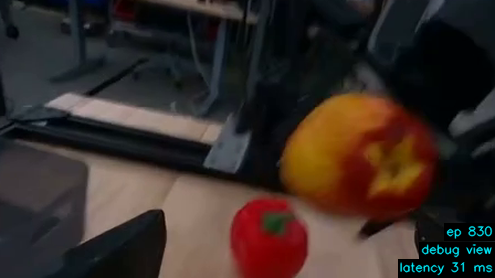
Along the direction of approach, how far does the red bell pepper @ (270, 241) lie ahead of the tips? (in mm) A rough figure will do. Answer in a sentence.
Ignoring sideways offset, the red bell pepper @ (270, 241) is ahead of the fingertips along the tool axis by 190 mm.
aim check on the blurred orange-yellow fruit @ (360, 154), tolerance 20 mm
no
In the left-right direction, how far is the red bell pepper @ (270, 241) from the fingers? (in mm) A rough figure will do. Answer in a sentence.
The left-right offset of the red bell pepper @ (270, 241) with respect to the end effector is 5 mm to the left.
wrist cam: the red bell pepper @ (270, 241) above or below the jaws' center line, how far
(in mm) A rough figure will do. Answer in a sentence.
In the gripper's frame, the red bell pepper @ (270, 241) sits relative to its pointing line, up or down, at 120 mm down.
